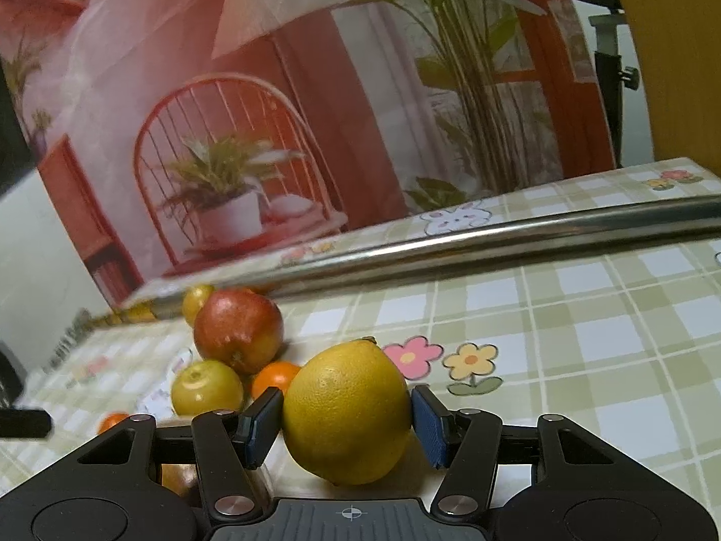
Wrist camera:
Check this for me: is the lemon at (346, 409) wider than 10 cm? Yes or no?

No

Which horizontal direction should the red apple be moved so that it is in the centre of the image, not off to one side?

Right

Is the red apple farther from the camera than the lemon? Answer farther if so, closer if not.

Farther

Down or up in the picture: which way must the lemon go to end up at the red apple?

Up

